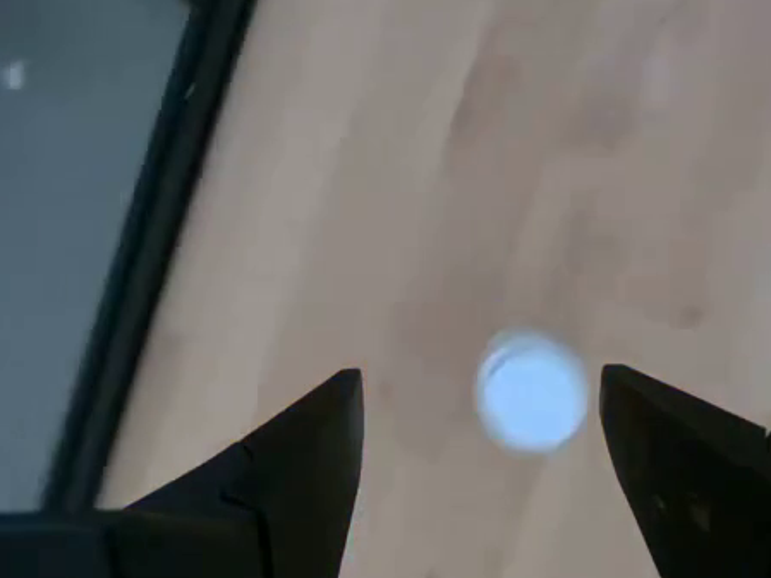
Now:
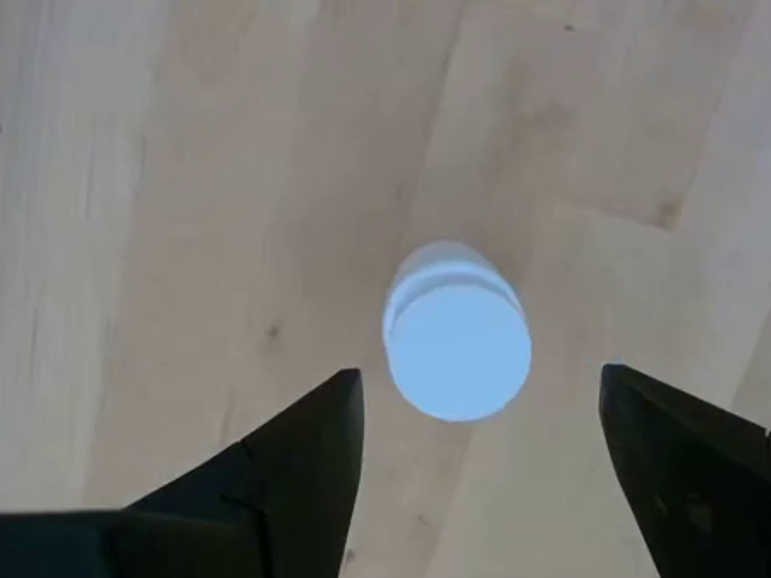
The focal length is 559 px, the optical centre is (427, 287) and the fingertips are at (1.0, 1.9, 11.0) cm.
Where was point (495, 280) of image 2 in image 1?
[561, 356]
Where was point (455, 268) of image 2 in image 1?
[532, 345]
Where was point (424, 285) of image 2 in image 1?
[511, 355]
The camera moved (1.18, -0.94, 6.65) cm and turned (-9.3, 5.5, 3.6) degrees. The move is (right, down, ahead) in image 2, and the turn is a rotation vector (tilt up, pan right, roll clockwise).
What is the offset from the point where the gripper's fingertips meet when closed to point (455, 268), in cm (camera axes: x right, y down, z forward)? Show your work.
In image 1: (532, 345)
Lens distortion: small
Without the rotation = (532, 345) rotated by (9.3, -5.5, -3.6) degrees = (478, 249)
Disparity in x = 478 - 455 = 23 px
Pixels from centre = 478 - 427 = 51 px
Depth = (focal length × move right - pixels from centre × move ahead) / disparity = (559 × 1.18 - 51 × 6.65) / 23 = (659.62 - 339.15) / 23 = 320.47 / 23 = 13.9 cm
Right of the camera = (x - centre x) × depth / focal length = (455 - 427) × 13.9 / 559 = 0.7 cm
Down from the camera = (y - centre y) × depth / focal length = (268 - 287) × 13.9 / 559 = -0.5 cm
From the fingertips = (right, down, depth) - fingertips = (0.7, -0.5, 13.9) - (1.0, 1.9, 11.0) = (-0.3, -2.4, 2.9) cm
Between the fingers? no
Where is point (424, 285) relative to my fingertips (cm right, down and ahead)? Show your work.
In image 1: (511, 355)
Lens distortion: small
Without the rotation = (511, 355) rotated by (9.3, -5.5, -3.6) degrees = (458, 260)
Disparity in x = 458 - 424 = 34 px
Pixels from centre = 458 - 427 = 31 px
Depth = (focal length × move right - pixels from centre × move ahead) / disparity = (559 × 1.18 - 31 × 6.65) / 34 = (659.62 - 206.15) / 34 = 453.47 / 34 = 13.3 cm
Right of the camera = (x - centre x) × depth / focal length = (424 - 427) × 13.3 / 559 = -0.1 cm
Down from the camera = (y - centre y) × depth / focal length = (285 - 287) × 13.3 / 559 = 0.0 cm
From the fingertips = (right, down, depth) - fingertips = (-0.1, 0.0, 13.3) - (1.0, 1.9, 11.0) = (-1.1, -1.9, 2.3) cm
Between the fingers? no
